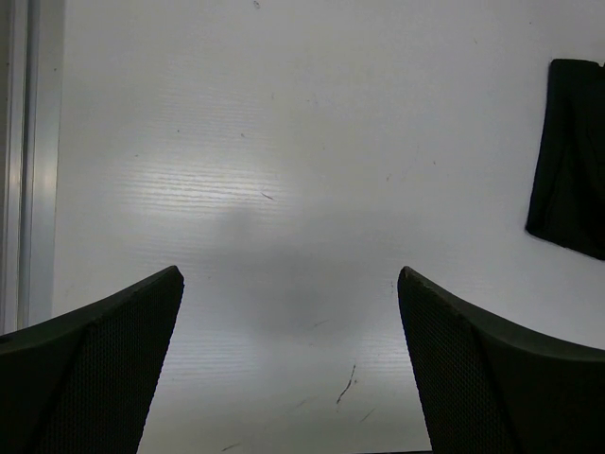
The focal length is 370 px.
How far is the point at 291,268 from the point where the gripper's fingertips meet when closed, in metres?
0.19

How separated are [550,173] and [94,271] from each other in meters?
0.45

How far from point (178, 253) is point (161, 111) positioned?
0.12 metres

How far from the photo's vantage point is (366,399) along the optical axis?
0.36m

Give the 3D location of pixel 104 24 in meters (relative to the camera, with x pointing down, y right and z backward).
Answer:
(-0.171, -0.164, -0.304)

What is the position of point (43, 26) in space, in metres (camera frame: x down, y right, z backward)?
(-0.167, -0.213, -0.302)

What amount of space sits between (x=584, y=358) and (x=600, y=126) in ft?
1.37

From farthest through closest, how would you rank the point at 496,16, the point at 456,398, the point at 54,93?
the point at 496,16
the point at 54,93
the point at 456,398

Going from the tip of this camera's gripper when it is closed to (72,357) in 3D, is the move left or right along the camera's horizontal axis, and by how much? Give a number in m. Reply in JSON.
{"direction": "left", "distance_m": 0.043}

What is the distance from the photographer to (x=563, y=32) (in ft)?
1.23

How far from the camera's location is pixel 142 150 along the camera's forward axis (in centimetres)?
31.4

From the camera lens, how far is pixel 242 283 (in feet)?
1.09

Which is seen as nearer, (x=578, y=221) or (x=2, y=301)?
(x=2, y=301)

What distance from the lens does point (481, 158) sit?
0.37 meters

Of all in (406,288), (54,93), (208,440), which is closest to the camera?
(406,288)

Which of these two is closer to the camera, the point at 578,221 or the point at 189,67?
the point at 189,67

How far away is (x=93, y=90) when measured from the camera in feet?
1.00

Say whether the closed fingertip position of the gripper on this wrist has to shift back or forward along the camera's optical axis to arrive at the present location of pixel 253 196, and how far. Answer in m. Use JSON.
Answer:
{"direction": "forward", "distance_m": 0.182}

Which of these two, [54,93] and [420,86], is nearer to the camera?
[54,93]

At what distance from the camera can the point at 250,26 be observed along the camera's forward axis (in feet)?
1.06

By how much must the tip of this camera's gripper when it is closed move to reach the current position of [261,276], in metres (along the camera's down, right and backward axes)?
(0.025, -0.031, -0.186)

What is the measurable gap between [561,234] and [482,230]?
0.09 meters

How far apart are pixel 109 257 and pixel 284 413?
211mm

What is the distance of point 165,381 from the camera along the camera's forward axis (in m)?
0.33

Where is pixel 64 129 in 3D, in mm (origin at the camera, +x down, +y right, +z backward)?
(-84, -196, -303)

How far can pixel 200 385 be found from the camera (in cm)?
33.1

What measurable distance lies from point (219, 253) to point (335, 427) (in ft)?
0.66
